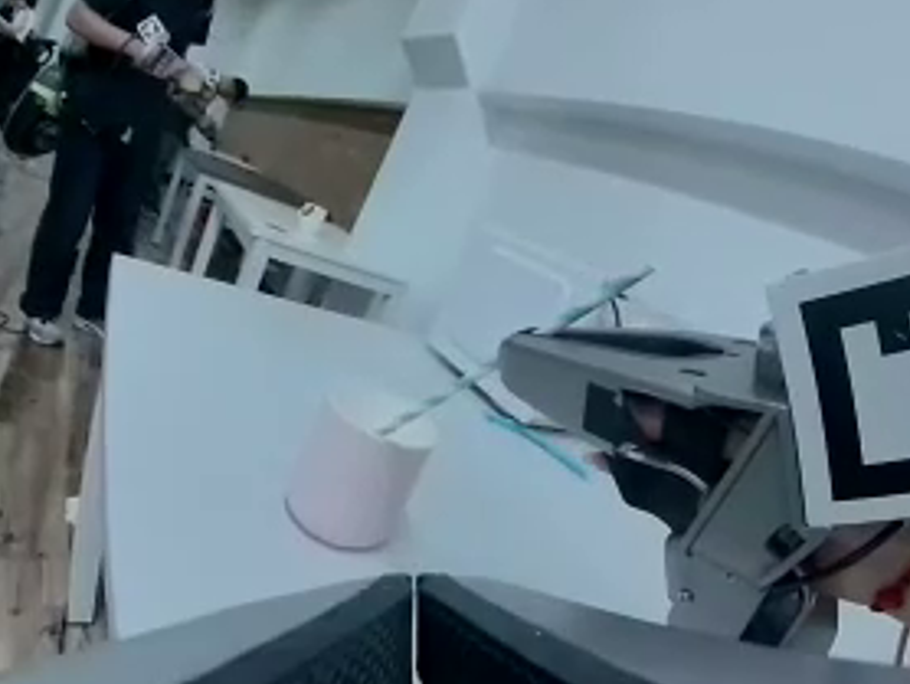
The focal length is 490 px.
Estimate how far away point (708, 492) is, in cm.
14.3
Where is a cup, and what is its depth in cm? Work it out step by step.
Pixel: (355, 476)
Opposite edges: (305, 446), (413, 493)
Size in pixels = √((413 - 305)² + (493 - 446)²) = 118 px
Actual size ≈ 7.6 cm
Distance = focal length × actual size / size in pixels = 490 × 7.6 / 118 = 31.6 cm
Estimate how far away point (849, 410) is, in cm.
10.5
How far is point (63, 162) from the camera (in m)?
1.491
